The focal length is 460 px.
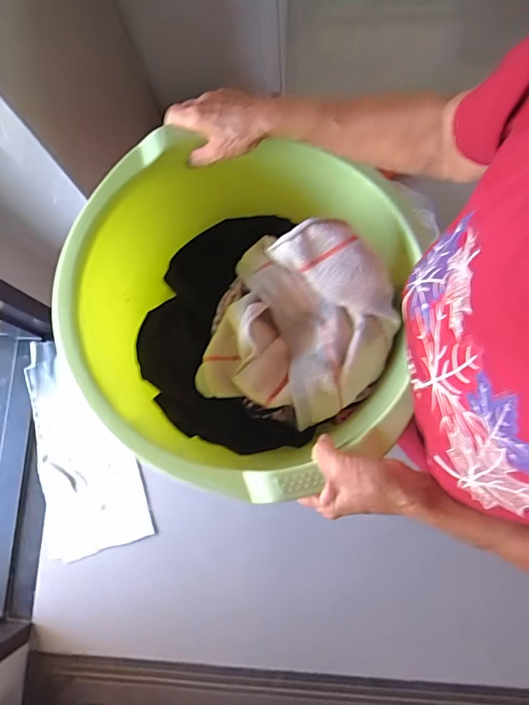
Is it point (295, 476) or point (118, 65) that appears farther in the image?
point (118, 65)

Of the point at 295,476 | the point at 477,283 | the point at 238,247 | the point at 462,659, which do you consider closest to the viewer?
the point at 477,283

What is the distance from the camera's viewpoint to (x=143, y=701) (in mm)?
1167

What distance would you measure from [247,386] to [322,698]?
102.9cm

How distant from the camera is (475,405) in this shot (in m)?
0.314

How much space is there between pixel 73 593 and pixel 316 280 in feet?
3.743

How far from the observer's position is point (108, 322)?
597 mm

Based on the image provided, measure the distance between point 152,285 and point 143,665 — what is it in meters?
1.062

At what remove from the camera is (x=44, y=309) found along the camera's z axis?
3.926ft

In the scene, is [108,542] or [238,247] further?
[108,542]

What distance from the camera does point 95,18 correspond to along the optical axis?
3.698 ft

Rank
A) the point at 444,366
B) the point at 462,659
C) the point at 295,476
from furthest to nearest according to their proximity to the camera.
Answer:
the point at 462,659, the point at 295,476, the point at 444,366

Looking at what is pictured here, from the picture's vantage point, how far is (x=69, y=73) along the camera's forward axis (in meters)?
1.231

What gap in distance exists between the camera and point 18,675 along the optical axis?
44.91 inches

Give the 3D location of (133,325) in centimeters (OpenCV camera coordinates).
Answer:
(-17.9, -3.7, 63.4)

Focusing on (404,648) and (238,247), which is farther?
(404,648)

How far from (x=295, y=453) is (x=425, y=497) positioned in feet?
0.627

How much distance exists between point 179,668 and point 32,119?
1506mm

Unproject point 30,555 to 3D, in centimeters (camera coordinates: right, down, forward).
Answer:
(-63.9, 55.4, 126.7)

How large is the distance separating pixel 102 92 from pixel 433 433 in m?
1.404

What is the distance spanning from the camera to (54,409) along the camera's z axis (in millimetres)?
1333

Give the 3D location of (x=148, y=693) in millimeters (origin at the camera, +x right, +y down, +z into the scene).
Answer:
(-293, 860, 1171)

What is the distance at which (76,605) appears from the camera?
121.2 cm
